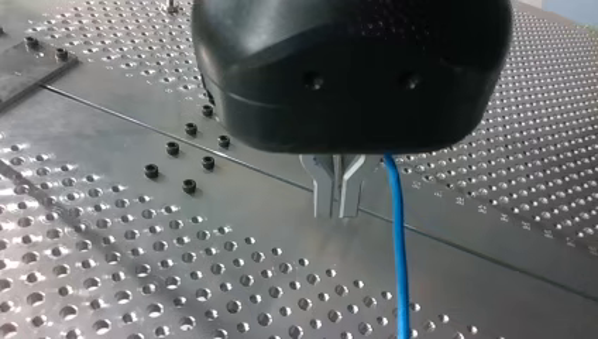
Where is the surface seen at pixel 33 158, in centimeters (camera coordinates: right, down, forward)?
(-19.2, -1.4, 30.6)

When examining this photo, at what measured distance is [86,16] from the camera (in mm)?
456

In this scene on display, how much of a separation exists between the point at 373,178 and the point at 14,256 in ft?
0.87

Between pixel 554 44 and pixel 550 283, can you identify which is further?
pixel 554 44

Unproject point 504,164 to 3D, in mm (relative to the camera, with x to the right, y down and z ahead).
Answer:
(204, -15, 435)

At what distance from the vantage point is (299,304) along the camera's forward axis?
27.4 cm

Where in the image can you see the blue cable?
(398,239)

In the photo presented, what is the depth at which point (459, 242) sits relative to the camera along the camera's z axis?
0.34m

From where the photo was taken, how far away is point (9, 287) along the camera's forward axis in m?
0.24

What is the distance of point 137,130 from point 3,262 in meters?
0.14

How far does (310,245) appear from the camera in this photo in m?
0.31

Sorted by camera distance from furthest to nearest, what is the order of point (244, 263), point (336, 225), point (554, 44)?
1. point (554, 44)
2. point (336, 225)
3. point (244, 263)

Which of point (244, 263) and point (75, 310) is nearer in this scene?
point (75, 310)

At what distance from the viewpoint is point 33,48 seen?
0.39 metres

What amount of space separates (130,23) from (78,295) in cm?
32.7

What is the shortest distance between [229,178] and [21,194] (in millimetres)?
138

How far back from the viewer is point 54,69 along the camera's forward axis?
374 millimetres

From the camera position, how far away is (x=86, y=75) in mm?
386
